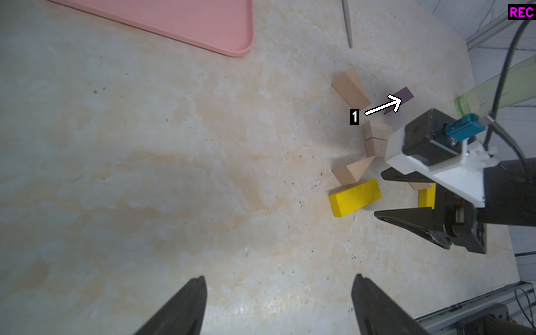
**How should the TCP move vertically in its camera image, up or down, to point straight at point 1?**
Move up in the image.

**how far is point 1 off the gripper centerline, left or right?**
23 cm to the right to line up with point 1.

